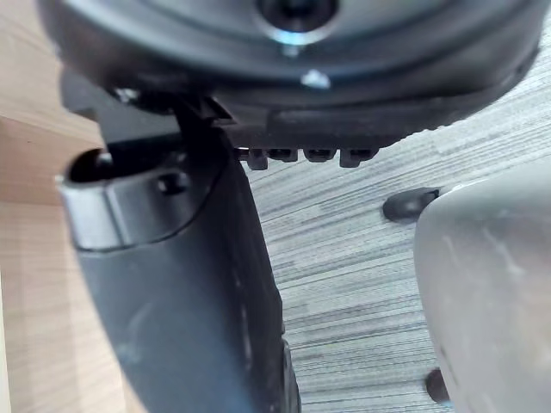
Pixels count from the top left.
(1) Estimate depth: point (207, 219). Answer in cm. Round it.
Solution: Roughly 6 cm from the viewpoint.
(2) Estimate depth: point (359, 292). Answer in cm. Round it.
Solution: Roughly 59 cm from the viewpoint.
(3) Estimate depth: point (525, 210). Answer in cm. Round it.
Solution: Roughly 12 cm from the viewpoint.
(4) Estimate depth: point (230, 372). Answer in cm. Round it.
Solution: Roughly 7 cm from the viewpoint.
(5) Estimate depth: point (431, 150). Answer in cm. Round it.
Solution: Roughly 55 cm from the viewpoint.
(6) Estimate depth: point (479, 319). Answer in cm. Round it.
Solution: Roughly 13 cm from the viewpoint.
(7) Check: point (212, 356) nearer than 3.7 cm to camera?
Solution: no
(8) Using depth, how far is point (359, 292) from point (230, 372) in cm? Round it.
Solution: 57 cm
